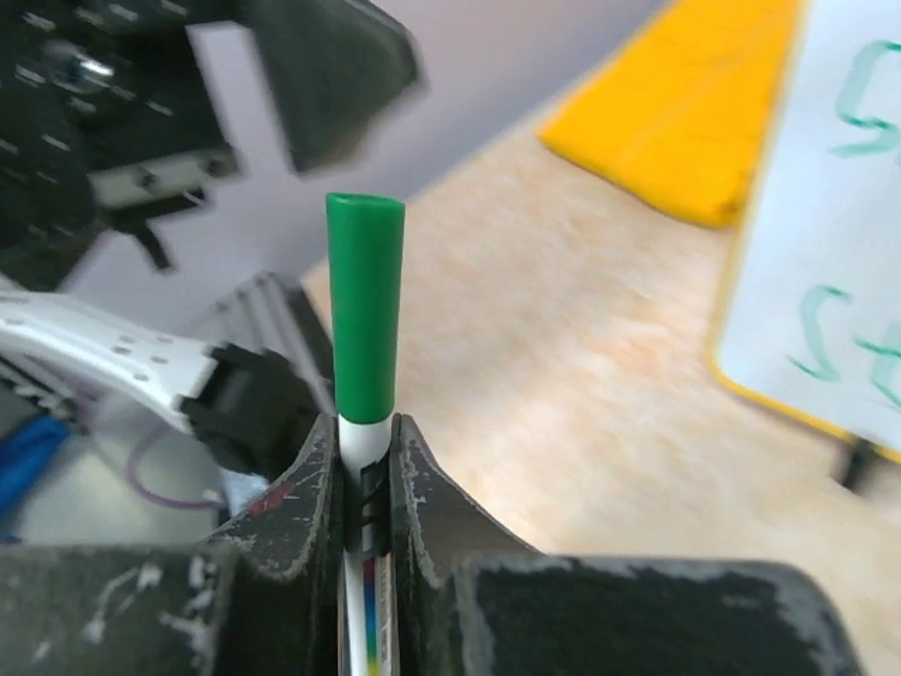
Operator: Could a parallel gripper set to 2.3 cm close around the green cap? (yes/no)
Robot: yes
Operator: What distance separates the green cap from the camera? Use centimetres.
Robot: 9.3 cm
